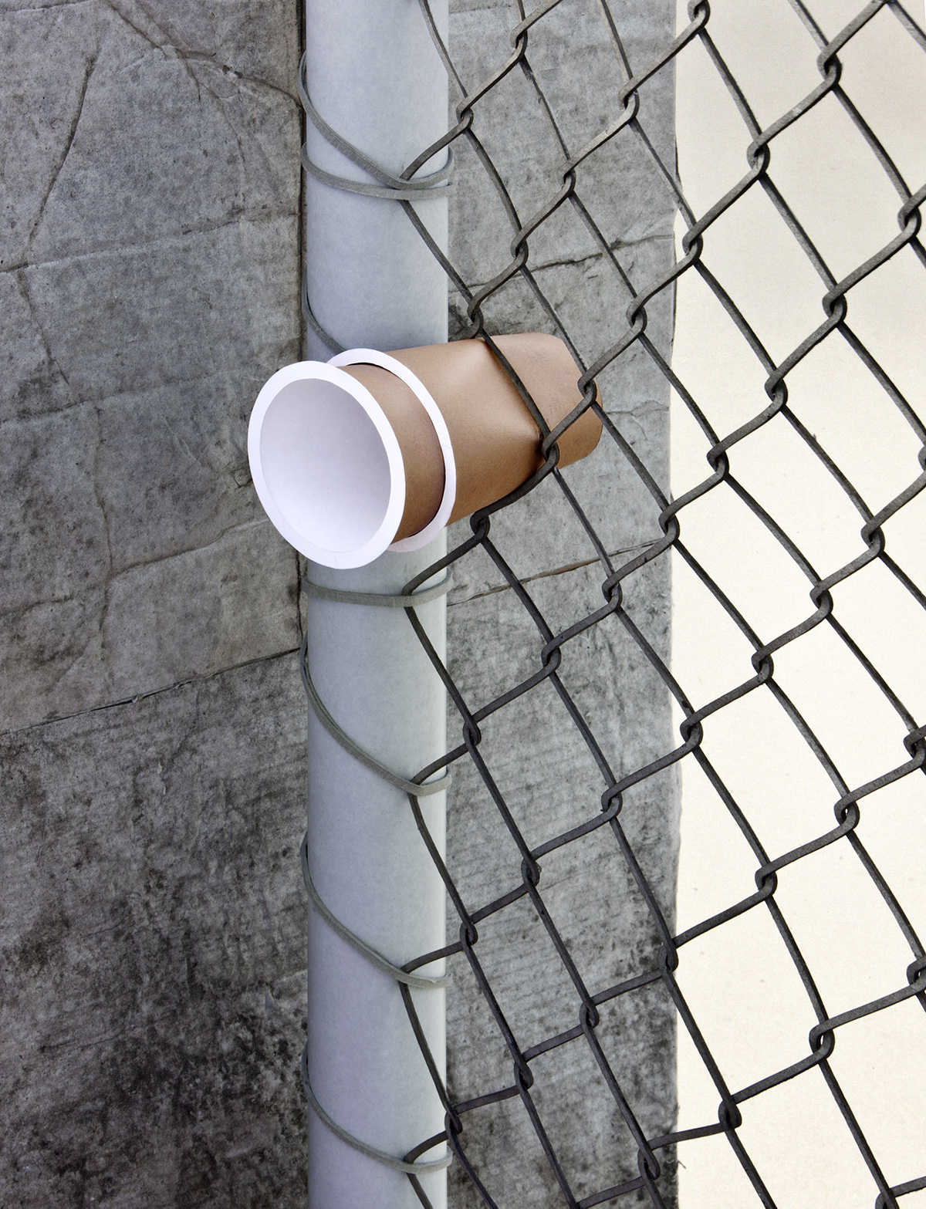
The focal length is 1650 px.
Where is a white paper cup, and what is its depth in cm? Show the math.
Position in the image: (337, 462)
Edge pixels: (299, 363), (376, 556)
Apparent size = sqrt((376 - 299)^2 + (556 - 363)^2) = 208 px
Real size ≈ 8.3 cm
Distance from the camera = focal length * real size / apparent size = 1650 * 8.3 / 208 = 65.8 cm
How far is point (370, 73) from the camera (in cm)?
64.6
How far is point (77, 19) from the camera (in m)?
0.883
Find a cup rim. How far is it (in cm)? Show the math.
Position in the image: (383, 434)
Edge pixels: (296, 362), (359, 565)
Apparent size = sqrt((359 - 296)^2 + (565 - 362)^2) = 213 px
Real size ≈ 8.0 cm
Distance from the camera = focal length * real size / apparent size = 1650 * 8.0 / 213 = 62.0 cm
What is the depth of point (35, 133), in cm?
88.3
